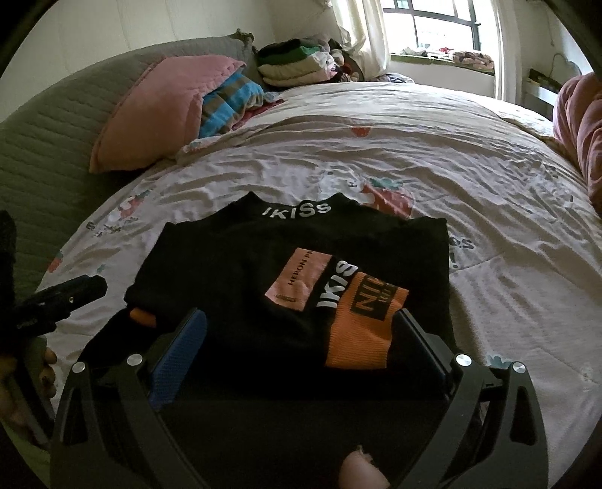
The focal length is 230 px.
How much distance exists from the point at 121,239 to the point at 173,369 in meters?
0.442

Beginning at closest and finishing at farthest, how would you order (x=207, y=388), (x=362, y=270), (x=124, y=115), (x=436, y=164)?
(x=207, y=388) < (x=362, y=270) < (x=436, y=164) < (x=124, y=115)

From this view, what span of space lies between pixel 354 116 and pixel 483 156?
1.321 ft

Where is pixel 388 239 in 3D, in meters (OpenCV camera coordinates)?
(0.095, -0.009, 0.234)

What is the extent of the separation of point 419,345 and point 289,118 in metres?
0.615

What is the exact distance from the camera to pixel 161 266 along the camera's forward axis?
0.270 m

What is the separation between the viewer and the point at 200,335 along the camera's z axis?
10.0 cm

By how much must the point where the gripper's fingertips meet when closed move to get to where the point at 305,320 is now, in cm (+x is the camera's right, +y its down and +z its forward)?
(0.4, 2.5, 5.6)

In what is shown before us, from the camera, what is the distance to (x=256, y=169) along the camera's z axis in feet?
1.433

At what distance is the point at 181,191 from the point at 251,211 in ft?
0.767

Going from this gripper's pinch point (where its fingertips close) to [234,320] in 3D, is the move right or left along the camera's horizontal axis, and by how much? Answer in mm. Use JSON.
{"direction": "left", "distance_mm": 58}

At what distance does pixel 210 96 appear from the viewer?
618 millimetres

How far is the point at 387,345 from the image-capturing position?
15.2cm

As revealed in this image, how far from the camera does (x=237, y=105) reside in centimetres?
68.6

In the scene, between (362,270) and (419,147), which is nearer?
(362,270)

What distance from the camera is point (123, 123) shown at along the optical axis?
52.0 centimetres

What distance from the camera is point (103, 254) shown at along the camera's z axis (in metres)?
0.352

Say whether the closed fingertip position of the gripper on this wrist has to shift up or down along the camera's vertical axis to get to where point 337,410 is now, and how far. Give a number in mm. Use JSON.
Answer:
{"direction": "down", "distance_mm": 80}

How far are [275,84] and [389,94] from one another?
956 mm

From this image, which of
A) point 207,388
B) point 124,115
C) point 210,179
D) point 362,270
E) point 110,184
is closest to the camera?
point 207,388

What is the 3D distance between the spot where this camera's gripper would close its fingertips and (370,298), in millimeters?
82

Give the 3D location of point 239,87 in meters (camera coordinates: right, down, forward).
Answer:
(-0.222, -0.596, 0.695)

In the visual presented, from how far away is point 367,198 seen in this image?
0.310m

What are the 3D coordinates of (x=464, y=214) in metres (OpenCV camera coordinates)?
(0.220, -0.043, 0.247)

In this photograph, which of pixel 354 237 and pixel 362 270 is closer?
pixel 362 270

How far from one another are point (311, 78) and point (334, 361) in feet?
5.775
